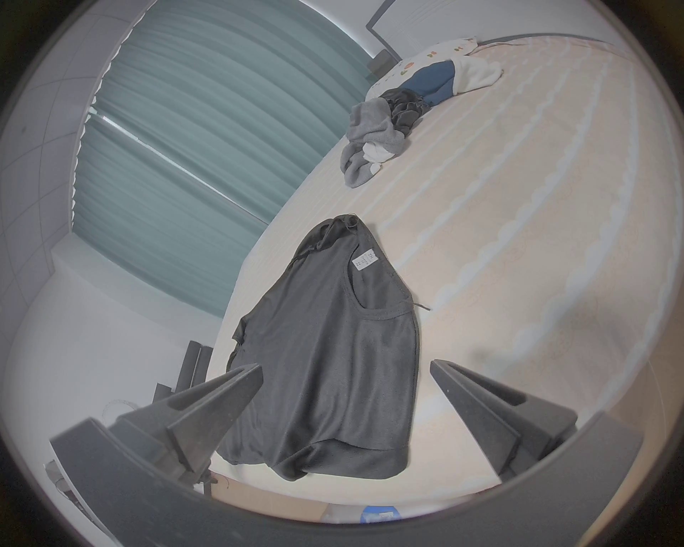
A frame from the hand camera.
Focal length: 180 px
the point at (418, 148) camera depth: 305 mm
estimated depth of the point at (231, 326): 754 mm
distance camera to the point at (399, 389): 140 mm
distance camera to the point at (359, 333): 203 mm
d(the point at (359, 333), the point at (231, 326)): 782 mm
